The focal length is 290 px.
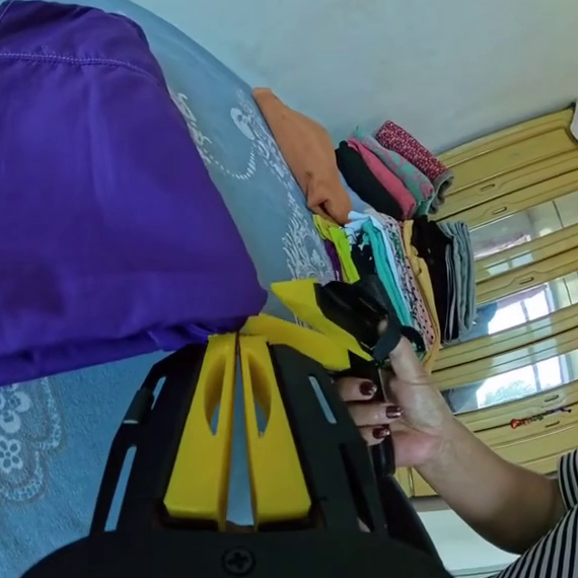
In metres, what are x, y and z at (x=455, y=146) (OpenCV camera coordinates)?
(1.170, -1.015, 1.734)

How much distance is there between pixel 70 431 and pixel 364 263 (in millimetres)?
777

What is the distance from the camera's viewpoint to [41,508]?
9.3 centimetres

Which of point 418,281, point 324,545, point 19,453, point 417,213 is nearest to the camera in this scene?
point 324,545

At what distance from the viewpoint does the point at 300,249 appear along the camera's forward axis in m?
0.652

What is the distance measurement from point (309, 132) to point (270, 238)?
605 millimetres

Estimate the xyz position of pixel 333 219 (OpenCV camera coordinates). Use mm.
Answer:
(139, -217, 892)

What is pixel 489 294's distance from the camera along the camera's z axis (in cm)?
158.5

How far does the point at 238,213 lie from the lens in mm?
477

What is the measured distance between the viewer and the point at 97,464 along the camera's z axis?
14.0 cm

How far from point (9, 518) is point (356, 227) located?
2.997 ft

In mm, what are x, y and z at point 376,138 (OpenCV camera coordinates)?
(461, -770, 1362)

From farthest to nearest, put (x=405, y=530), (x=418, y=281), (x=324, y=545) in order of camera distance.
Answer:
(x=418, y=281)
(x=405, y=530)
(x=324, y=545)

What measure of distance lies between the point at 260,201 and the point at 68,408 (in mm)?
509

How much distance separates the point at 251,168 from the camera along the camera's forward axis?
609mm

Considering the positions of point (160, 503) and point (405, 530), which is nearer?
point (160, 503)

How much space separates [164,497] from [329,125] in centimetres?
155.8

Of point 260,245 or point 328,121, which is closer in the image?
point 260,245

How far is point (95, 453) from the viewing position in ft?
0.469

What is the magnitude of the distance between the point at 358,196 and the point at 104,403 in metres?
1.308

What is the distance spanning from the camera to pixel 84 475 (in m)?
0.129

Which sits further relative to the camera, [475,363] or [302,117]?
[475,363]

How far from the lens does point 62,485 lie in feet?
0.370
